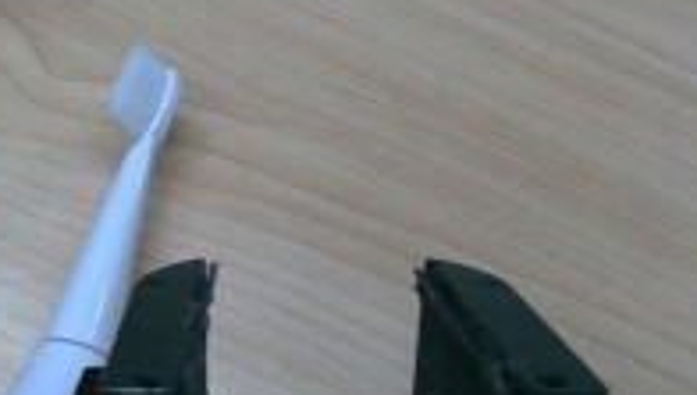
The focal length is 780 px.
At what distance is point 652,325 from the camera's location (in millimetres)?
184

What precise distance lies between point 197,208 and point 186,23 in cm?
6.6

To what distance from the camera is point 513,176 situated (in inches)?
8.08

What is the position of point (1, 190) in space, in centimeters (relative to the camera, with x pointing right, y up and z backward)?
(-8.7, 0.2, -18.6)

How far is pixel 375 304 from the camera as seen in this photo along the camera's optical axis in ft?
0.587

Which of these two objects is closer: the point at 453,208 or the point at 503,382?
the point at 503,382

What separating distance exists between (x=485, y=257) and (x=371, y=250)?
27mm

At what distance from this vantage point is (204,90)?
0.696 feet

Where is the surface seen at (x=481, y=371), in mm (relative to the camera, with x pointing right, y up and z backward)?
(14, -18, -81)

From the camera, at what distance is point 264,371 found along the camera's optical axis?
0.544 ft

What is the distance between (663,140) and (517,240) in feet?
0.177

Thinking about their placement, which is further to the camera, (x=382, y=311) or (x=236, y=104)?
(x=236, y=104)

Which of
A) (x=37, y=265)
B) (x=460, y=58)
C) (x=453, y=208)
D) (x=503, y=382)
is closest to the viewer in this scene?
(x=503, y=382)

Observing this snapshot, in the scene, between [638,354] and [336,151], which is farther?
[336,151]

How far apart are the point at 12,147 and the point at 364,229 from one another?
93 millimetres

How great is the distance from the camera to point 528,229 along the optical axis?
196 millimetres

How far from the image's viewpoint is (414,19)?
236mm

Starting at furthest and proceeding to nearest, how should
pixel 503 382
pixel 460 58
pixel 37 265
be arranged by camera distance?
pixel 460 58
pixel 37 265
pixel 503 382

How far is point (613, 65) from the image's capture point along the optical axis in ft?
0.764

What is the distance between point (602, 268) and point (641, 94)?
0.198ft

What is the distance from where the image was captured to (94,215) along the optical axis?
7.27 inches

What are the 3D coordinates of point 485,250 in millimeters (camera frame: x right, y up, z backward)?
(32, -13, -191)

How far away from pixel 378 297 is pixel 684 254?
0.076 metres
